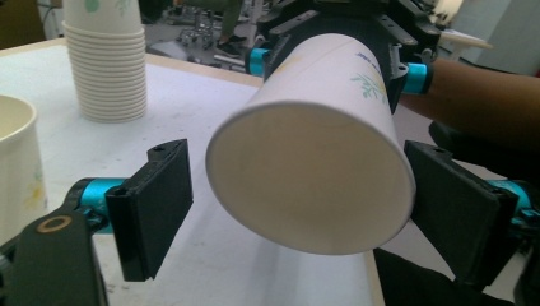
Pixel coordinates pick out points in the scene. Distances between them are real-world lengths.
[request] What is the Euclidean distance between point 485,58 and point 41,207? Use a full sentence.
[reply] As the crow flies, point 485,58 to point 41,207 is 403.3 centimetres.
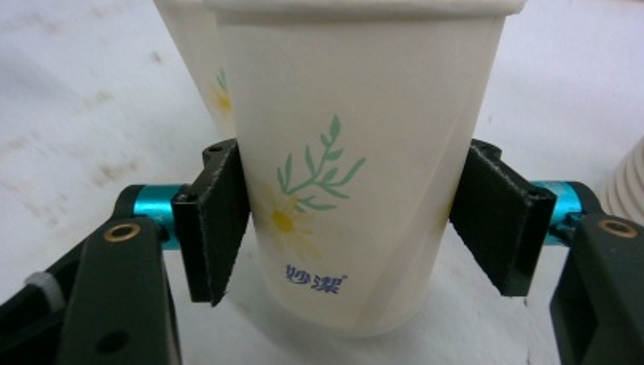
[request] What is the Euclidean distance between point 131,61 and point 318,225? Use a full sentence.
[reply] As the crow flies, point 131,61 to point 318,225 is 23.7 centimetres.
